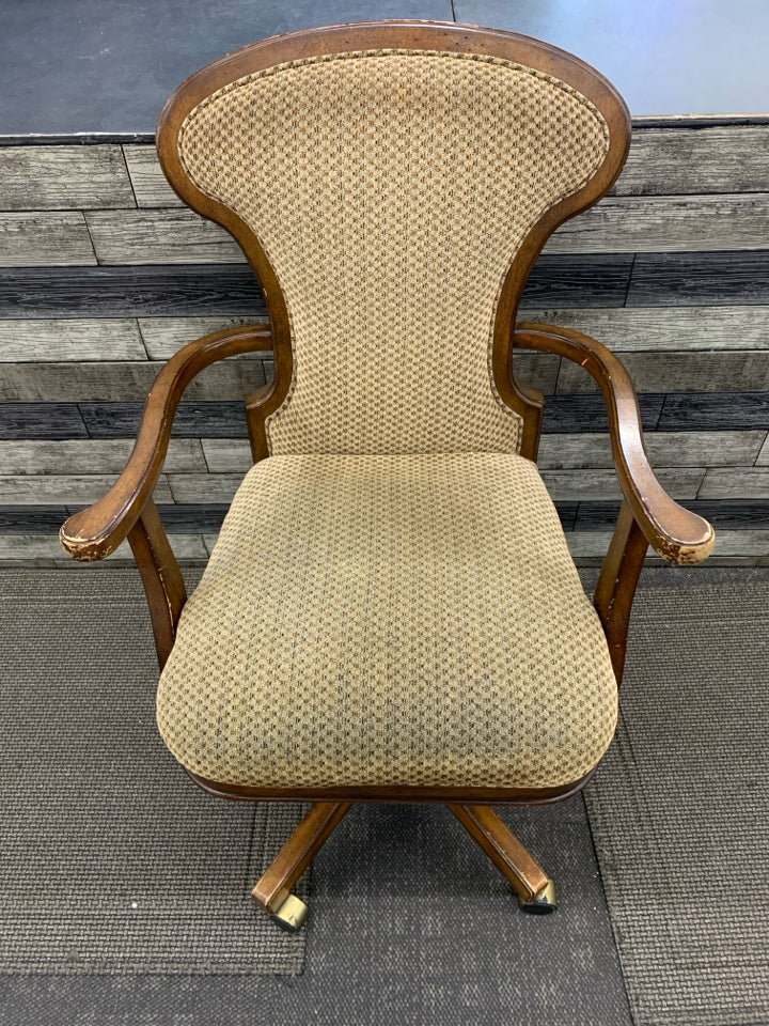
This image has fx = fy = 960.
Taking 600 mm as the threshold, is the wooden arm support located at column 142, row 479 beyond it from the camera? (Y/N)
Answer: Y.
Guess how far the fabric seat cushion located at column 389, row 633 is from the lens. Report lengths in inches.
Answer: 43.3 in.
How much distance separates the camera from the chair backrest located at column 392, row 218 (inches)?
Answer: 47.9 in.
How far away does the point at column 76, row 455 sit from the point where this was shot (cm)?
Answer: 173.7 cm.
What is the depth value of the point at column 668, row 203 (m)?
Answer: 1.366 m.
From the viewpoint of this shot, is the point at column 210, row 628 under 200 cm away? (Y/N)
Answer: Y.
